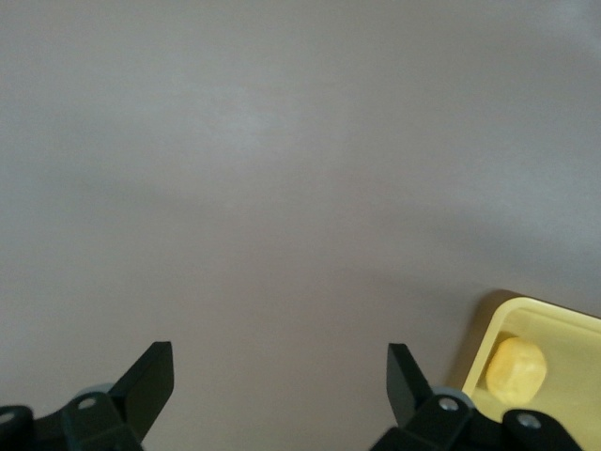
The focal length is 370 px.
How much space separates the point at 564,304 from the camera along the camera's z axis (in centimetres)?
48.6

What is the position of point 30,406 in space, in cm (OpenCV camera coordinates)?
(-49.9, 32.3, 66.1)

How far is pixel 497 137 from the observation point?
465mm

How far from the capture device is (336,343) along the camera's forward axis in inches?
21.49

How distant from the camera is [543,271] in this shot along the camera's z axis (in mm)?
483

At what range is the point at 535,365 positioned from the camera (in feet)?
1.514

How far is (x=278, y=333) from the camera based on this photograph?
55.7 centimetres

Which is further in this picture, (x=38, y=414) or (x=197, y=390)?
(x=38, y=414)

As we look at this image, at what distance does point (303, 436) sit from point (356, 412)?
0.097 m

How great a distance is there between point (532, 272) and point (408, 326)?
18.1 cm

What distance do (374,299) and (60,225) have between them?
51.3 centimetres

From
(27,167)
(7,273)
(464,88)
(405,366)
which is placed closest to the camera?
(405,366)

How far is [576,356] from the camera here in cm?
49.3

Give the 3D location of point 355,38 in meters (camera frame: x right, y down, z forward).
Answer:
(0.068, -0.250, 0.472)

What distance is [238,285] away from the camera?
1.820ft

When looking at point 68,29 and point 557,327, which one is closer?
point 557,327

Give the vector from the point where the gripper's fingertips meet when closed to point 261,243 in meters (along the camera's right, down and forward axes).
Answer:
(-0.051, -0.041, 0.374)

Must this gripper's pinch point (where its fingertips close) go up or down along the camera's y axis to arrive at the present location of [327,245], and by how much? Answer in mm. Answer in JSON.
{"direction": "up", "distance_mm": 39}

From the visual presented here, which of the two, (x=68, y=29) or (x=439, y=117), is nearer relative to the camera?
(x=439, y=117)

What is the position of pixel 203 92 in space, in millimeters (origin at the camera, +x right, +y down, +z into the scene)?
(-142, -194, 513)

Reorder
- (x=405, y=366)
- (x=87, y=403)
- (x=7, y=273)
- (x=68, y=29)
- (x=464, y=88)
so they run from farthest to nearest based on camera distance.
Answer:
(x=7, y=273) → (x=68, y=29) → (x=464, y=88) → (x=405, y=366) → (x=87, y=403)

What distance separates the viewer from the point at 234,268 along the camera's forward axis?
1.810 feet

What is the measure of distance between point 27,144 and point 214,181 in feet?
1.038

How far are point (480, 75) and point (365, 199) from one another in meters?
0.211

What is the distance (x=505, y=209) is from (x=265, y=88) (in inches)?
14.23

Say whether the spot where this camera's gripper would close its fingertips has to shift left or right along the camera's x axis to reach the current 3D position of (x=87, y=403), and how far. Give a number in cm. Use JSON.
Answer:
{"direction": "left", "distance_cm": 5.2}

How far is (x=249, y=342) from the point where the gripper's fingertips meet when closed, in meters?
0.426
